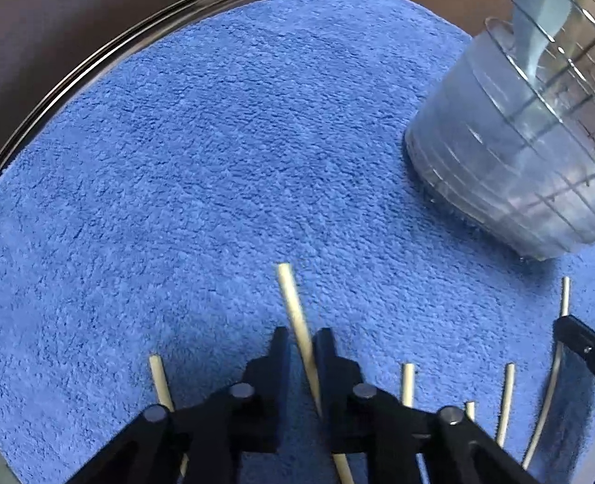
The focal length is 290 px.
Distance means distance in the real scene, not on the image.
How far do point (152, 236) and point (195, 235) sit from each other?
0.082ft

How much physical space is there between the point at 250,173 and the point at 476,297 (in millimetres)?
162

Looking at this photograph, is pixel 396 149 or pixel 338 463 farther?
pixel 396 149

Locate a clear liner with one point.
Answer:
[530, 154]

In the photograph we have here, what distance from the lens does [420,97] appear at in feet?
0.652

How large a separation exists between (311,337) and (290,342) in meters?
0.011

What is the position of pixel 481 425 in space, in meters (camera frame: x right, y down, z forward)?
(0.125, 0.122, 0.131)

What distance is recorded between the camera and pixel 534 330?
0.509 ft

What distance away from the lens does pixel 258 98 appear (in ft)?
0.583

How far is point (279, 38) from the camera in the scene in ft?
0.660

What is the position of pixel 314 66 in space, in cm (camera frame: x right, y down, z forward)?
(1.2, -14.0, 19.4)

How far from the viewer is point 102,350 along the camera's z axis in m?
0.121

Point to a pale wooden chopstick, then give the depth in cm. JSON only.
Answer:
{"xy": [292, 302], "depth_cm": 14.2}

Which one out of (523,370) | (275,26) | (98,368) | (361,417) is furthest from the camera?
(275,26)

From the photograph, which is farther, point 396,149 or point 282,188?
point 396,149

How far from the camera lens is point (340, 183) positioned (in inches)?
6.48

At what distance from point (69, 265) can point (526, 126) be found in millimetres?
244

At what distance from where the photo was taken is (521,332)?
153 mm

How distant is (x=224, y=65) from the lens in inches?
7.29

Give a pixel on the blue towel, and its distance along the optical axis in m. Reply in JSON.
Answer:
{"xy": [192, 158], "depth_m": 0.158}
